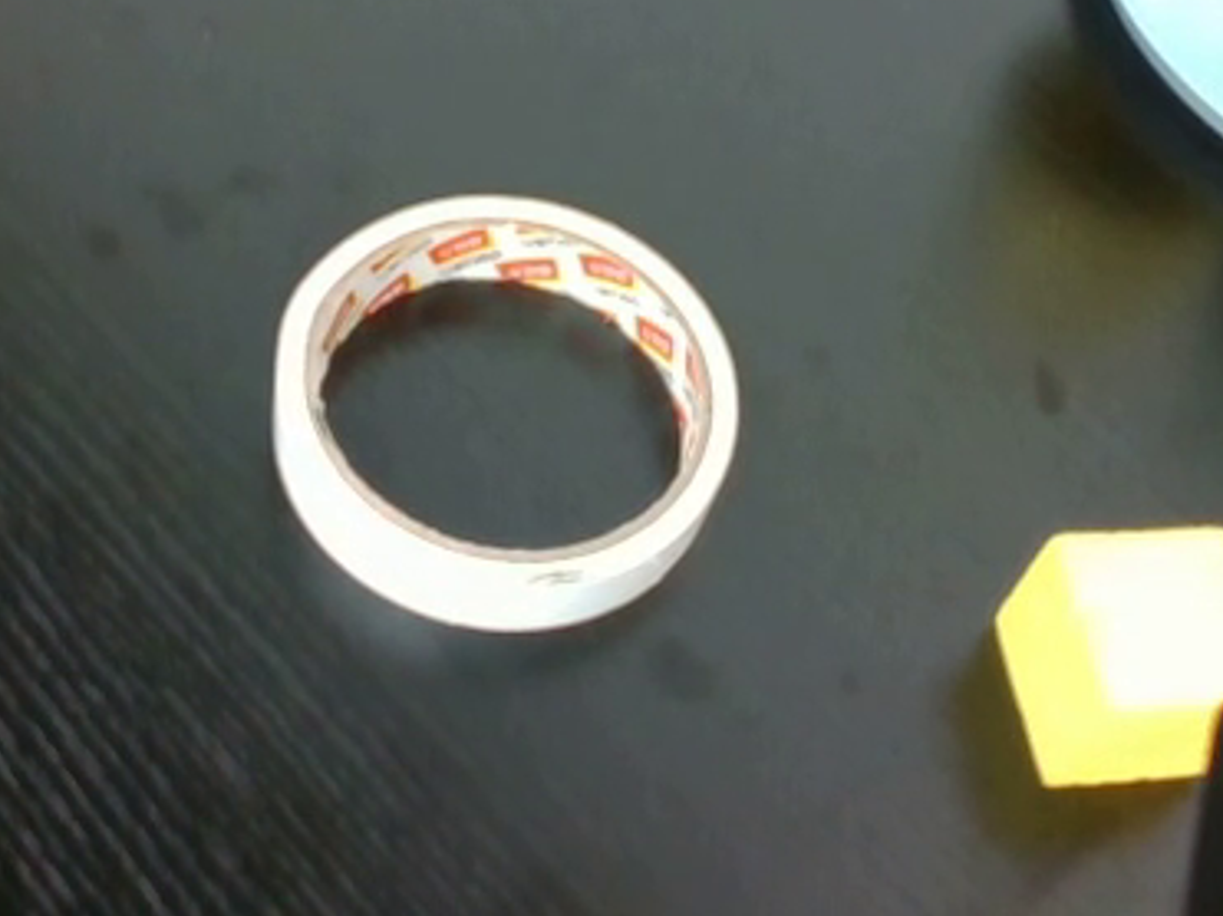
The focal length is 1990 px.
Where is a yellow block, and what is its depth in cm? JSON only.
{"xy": [1138, 654], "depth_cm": 34.3}
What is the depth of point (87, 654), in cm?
34.6
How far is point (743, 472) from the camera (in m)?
0.39
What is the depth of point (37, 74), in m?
0.42
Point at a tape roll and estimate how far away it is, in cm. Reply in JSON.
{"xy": [502, 413], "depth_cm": 38.7}
